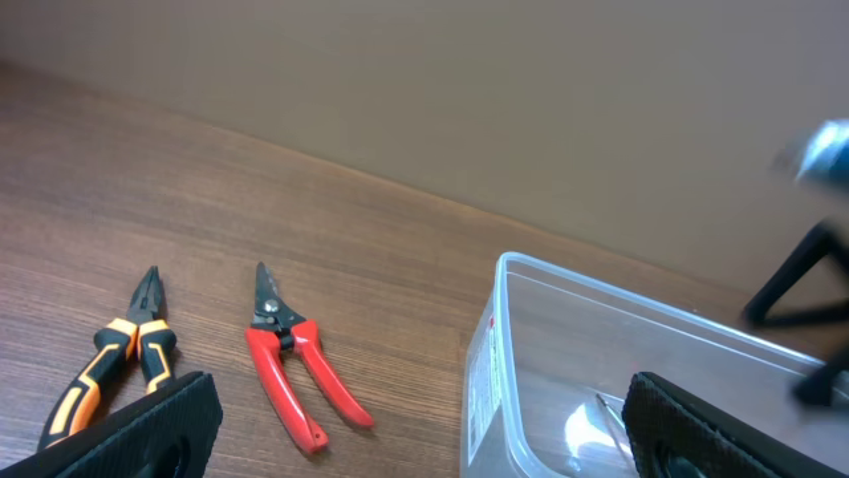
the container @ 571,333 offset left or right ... right: 11.8cm
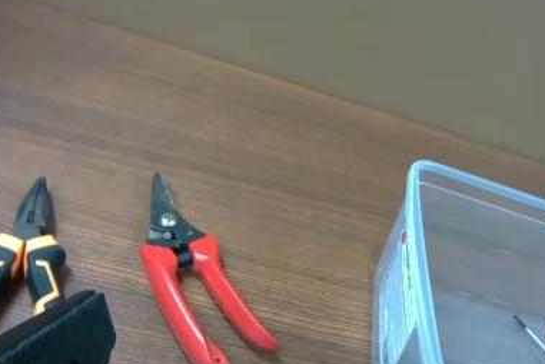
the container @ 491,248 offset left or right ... right: 11.8cm
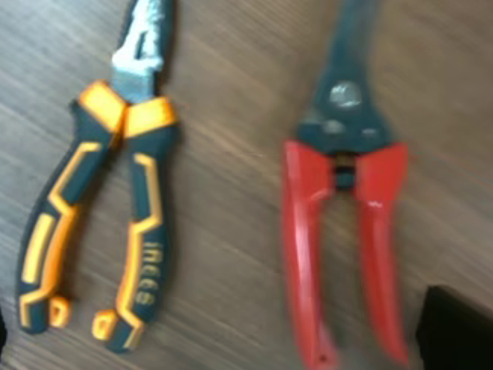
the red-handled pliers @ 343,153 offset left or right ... right: 5.3cm
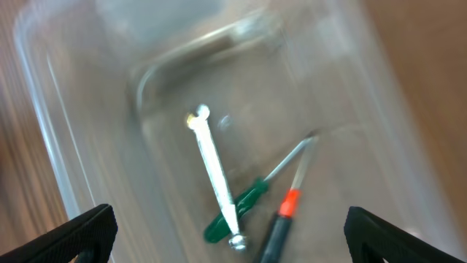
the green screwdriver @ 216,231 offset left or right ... left: 1.5cm
